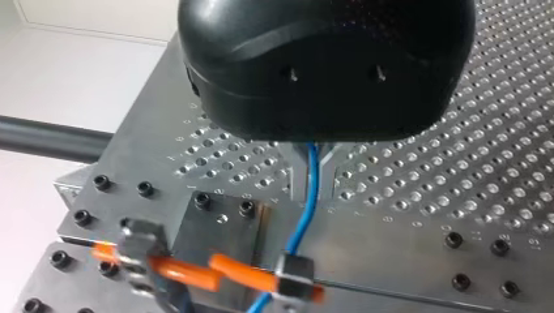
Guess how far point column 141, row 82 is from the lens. approx. 1.446 metres
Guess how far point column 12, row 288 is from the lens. approx. 0.935 metres
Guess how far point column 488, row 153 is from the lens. approx. 0.327 metres
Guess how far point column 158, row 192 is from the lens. approx. 0.277 metres
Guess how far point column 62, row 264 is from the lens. approx. 0.235 metres
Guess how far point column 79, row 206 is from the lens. approx. 0.263 metres
